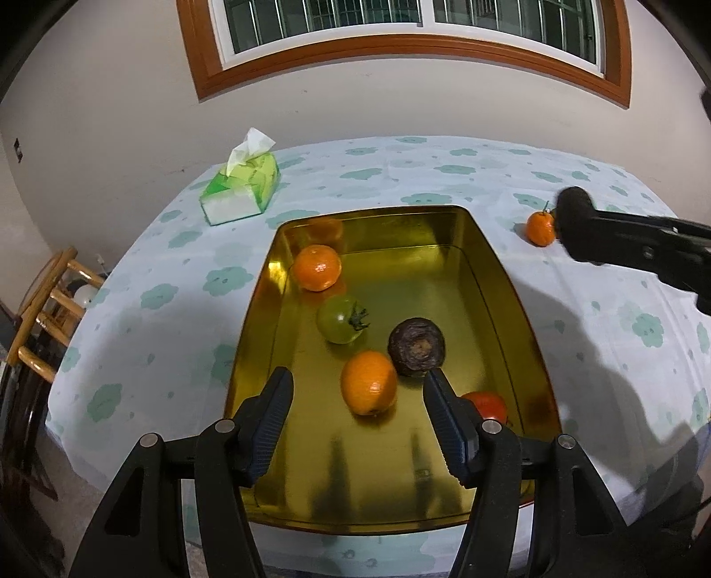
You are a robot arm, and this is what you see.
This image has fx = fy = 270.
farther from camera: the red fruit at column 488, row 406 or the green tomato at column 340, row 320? The green tomato
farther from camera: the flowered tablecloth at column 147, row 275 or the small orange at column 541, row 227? The flowered tablecloth
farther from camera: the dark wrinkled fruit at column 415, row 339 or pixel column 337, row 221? Pixel column 337, row 221
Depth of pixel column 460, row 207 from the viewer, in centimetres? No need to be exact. 22 centimetres
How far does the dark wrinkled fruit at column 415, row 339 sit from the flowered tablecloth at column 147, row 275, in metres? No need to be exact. 0.38 metres
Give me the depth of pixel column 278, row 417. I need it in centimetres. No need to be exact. 9 centimetres
